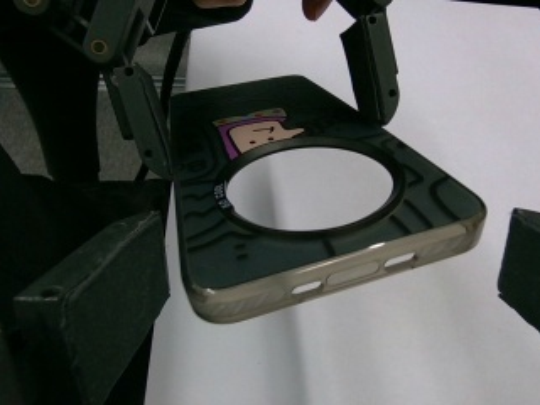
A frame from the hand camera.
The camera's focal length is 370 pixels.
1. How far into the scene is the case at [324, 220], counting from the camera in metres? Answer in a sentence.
The case at [324, 220] lies at roughly 0.246 meters from the camera.
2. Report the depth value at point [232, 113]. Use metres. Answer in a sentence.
Point [232, 113] has a depth from the camera of 0.163 meters.
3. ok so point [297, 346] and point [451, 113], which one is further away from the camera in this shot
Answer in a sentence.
Checking point [297, 346] against point [451, 113], the farther from the camera turns out to be point [451, 113].
